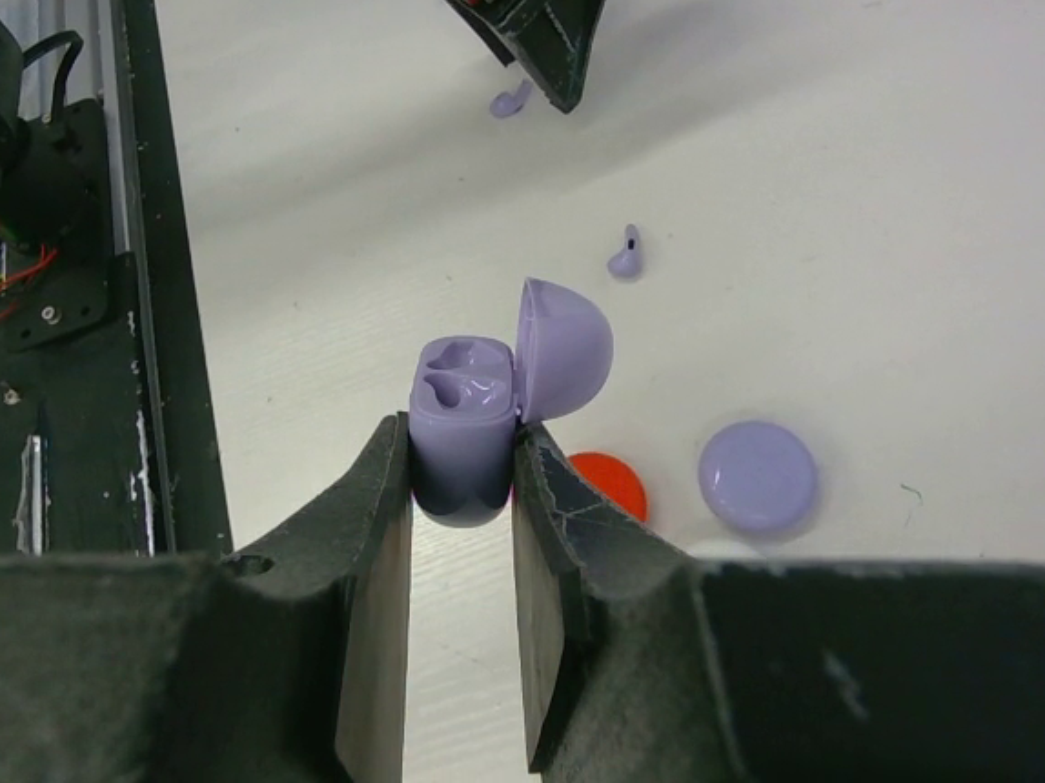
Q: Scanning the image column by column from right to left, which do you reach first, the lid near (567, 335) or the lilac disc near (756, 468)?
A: the lilac disc
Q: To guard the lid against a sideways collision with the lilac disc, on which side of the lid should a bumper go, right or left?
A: right
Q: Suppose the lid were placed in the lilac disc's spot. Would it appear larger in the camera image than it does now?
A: no
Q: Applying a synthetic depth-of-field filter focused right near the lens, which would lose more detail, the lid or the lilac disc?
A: the lilac disc
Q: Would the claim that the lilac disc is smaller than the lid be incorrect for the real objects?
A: yes
